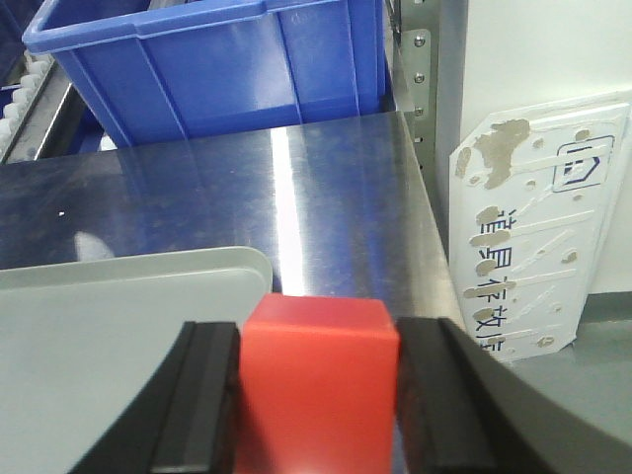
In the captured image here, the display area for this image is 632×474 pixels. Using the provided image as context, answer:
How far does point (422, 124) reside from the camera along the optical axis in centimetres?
71.2

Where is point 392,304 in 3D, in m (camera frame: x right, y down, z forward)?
(0.053, 0.060, 0.343)

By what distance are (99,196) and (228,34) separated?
0.681 feet

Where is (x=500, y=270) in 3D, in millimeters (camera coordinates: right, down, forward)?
(370, 103, 991)

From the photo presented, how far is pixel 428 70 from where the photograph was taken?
66.5cm

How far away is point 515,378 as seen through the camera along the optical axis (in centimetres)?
8.5

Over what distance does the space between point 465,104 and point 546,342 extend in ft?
2.25

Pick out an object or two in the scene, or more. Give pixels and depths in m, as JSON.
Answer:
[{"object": "red block", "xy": [318, 341], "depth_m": 0.101}]

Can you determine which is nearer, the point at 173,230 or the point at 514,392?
the point at 514,392

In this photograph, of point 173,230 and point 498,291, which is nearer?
point 173,230

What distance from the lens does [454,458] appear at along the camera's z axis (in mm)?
76

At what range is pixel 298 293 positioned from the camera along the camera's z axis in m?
0.36

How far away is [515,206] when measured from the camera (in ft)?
2.93

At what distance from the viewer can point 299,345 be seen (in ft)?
0.33

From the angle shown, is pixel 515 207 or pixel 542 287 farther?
pixel 542 287

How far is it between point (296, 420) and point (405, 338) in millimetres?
29

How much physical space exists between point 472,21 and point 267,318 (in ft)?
2.20

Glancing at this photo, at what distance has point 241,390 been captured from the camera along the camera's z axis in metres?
0.10
